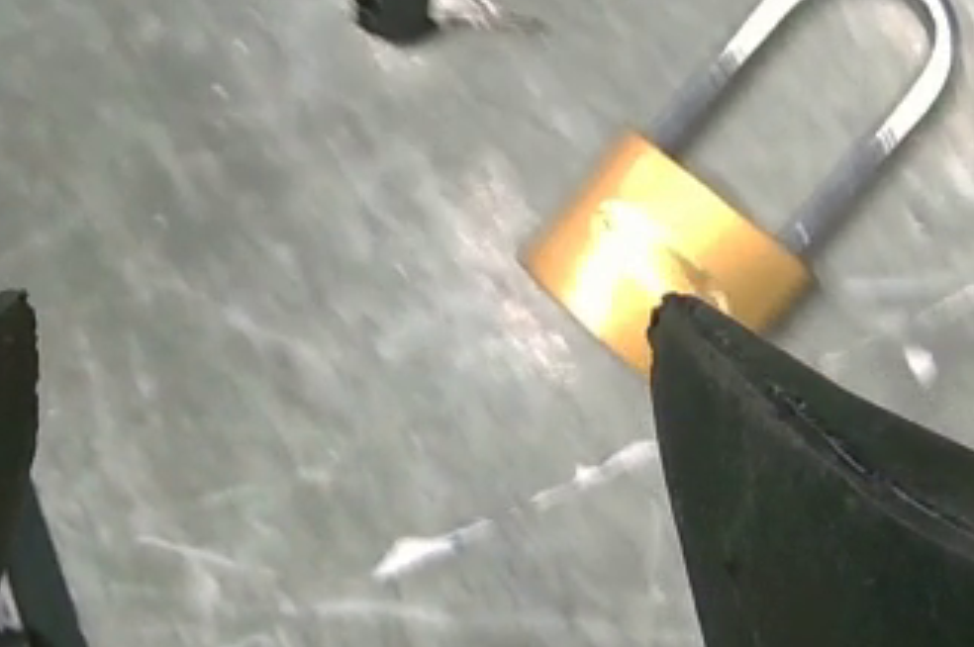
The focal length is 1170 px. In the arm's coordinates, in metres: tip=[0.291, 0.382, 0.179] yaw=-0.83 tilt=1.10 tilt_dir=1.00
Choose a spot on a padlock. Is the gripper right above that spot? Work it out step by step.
Padlock: pixel (642, 235)
Where the gripper would land: (656, 347)
Gap right in the picture ≈ 0.001 m
Gap up in the picture ≈ 0.026 m
Picture right, in the arm's axes = (cos(yaw), sin(yaw)) = (cos(-0.83), sin(-0.83)) = (0.675, -0.738)
Picture up, in the arm's axes = (-sin(yaw), cos(yaw)) = (0.738, 0.675)
Move = gap right · picture right + gap up · picture up = 0.001 · (0.675, -0.738) + 0.026 · (0.738, 0.675) = (0.020, 0.017) m
New position = tip + move = (0.291, 0.382) + (0.020, 0.017) = (0.311, 0.399) m
Distance to move = √(0.020² + 0.017²) = 0.026 m
Lined up (within 0.02 m)? 0.026 ≥ 0.02, so no
